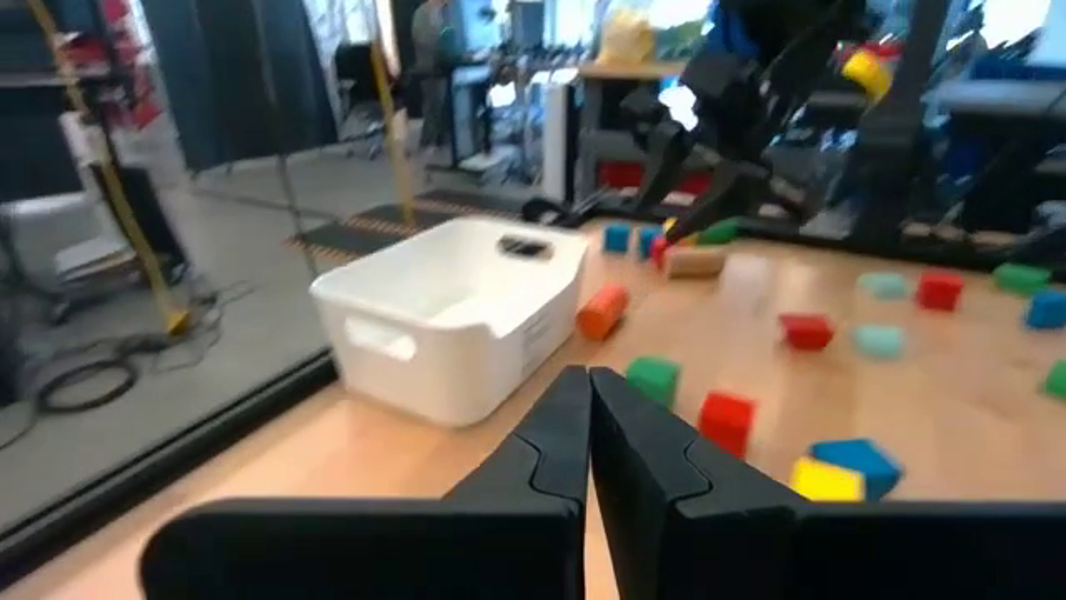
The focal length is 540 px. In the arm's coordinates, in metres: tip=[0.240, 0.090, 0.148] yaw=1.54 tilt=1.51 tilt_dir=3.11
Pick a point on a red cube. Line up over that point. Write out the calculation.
Red cube: pixel (727, 414)
Going straight down, the gripper lands: below the picture
Gap right in the picture ≈ 0.103 m
Gap up in the picture ≈ 0.178 m
Picture right, in the arm's axes = (cos(yaw), sin(yaw)) = (cos(1.54), sin(1.54)) = (0.031, 1.000)
Picture up, in the arm's axes = (-sin(yaw), cos(yaw)) = (-1.000, 0.031)
Move = gap right × picture right + gap up × picture up = 0.103 × (0.031, 1.000) + 0.178 × (-1.000, 0.031) = (-0.175, 0.109) m
Goal = tip + move = (0.240, 0.090) + (-0.175, 0.109) = (0.065, 0.199) m
Length of the move = √((-0.175)² + 0.109²) = 0.206 m
Lined up already (within 0.02 m)? 0.206 ≥ 0.02, so no
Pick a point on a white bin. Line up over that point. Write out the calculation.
White bin: pixel (445, 310)
Going straight down, the gripper lands: below the picture
Gap right in the picture ≈ -0.096 m
Gap up in the picture ≈ 0.368 m
Picture right, in the arm's axes = (cos(yaw), sin(yaw)) = (cos(1.54), sin(1.54)) = (0.031, 1.000)
Picture up, in the arm's axes = (-sin(yaw), cos(yaw)) = (-1.000, 0.031)
Move = gap right × picture right + gap up × picture up = -0.096 × (0.031, 1.000) + 0.368 × (-1.000, 0.031) = (-0.371, -0.085) m
Goal = tip + move = (0.240, 0.090) + (-0.371, -0.085) = (-0.131, 0.005) m
Length of the move = √((-0.371)² + (-0.085)²) = 0.381 m
Lined up already (within 0.02 m)? 0.381 ≥ 0.02, so no
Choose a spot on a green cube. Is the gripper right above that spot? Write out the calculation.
Green cube: pixel (653, 374)
Going straight down, the gripper lands: below the picture
Gap right in the picture ≈ 0.068 m
Gap up in the picture ≈ 0.224 m
Picture right, in the arm's axes = (cos(yaw), sin(yaw)) = (cos(1.54), sin(1.54)) = (0.031, 1.000)
Picture up, in the arm's axes = (-sin(yaw), cos(yaw)) = (-1.000, 0.031)
Move = gap right × picture right + gap up × picture up = 0.068 × (0.031, 1.000) + 0.224 × (-1.000, 0.031) = (-0.222, 0.075) m
Goal = tip + move = (0.240, 0.090) + (-0.222, 0.075) = (0.018, 0.165) m
Length of the move = √((-0.222)² + 0.075²) = 0.234 m
Lined up (within 0.02 m)? 0.234 ≥ 0.02, so no
